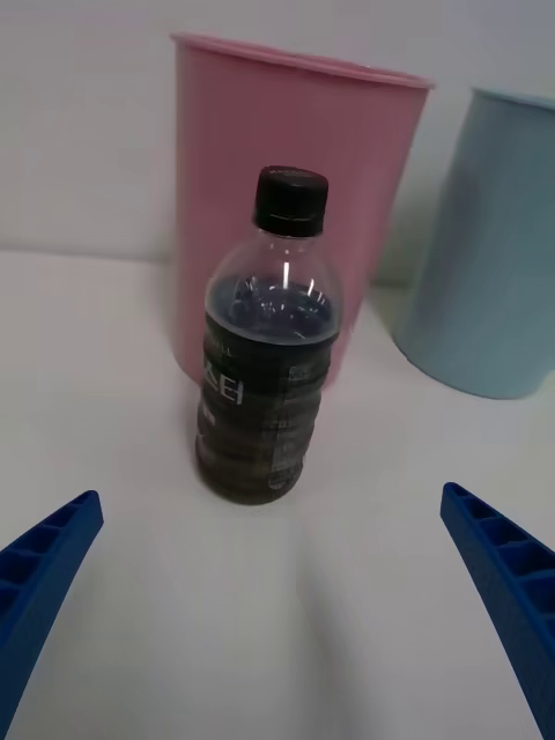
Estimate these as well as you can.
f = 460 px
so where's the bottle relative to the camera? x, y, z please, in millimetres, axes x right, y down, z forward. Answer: -2, -23, 201
